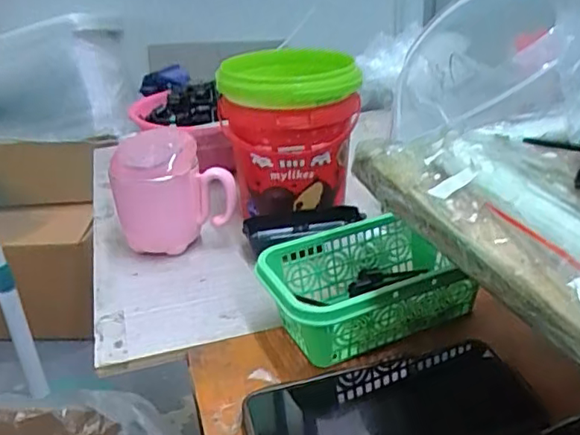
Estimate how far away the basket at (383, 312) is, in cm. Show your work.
Edges: (282, 325), (450, 261)
Actual size ≈ 13.1 cm
Size in the image = sqrt((450 - 282)^2 + (325 - 261)^2) = 180 px
Focal length ≈ 580 px
Depth = focal length * actual size / size in the image = 580 * 13.1 / 180 = 42.2 cm
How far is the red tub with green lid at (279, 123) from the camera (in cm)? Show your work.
Edges: (286, 48), (286, 211)
Actual size ≈ 16.3 cm
Size in the image = 211 - 48 = 163 px
Depth = focal length * actual size / size in the image = 580 * 16.3 / 163 = 58.0 cm
